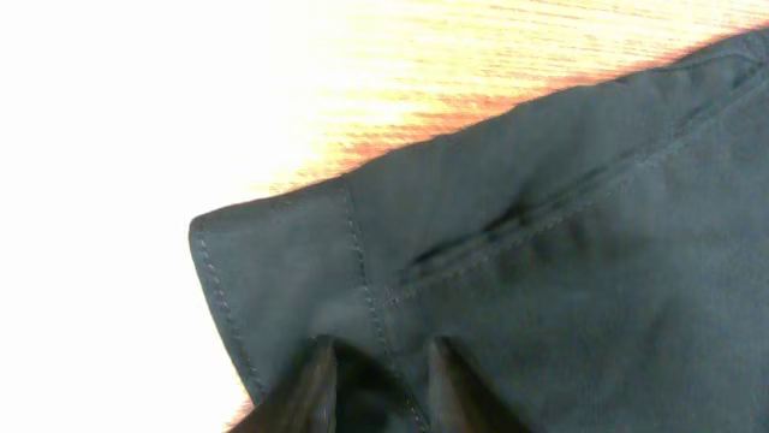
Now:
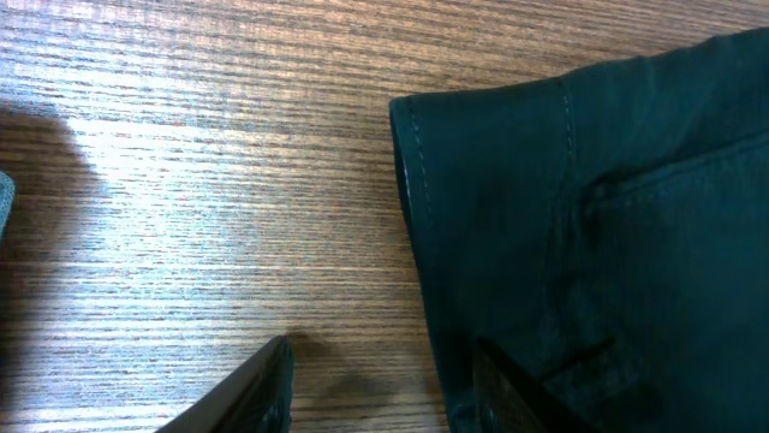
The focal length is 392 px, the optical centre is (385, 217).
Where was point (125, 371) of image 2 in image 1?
out of view
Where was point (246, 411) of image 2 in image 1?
on the gripper
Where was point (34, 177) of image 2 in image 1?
out of view
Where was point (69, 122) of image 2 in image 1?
out of view
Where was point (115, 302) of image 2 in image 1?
out of view
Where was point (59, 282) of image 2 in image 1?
out of view
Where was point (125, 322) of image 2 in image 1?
out of view
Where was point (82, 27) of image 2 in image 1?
out of view
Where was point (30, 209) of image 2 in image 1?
out of view
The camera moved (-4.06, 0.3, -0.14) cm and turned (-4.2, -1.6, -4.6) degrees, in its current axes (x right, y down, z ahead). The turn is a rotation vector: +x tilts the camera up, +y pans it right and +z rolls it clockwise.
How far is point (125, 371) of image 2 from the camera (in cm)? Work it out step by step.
Same point in image 1: out of view, so can't triangulate
Depth by eye: about 9.4 cm
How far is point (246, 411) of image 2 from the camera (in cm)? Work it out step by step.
Same point in image 1: it moves with the camera, so can't triangulate
Depth by eye: about 6.5 cm
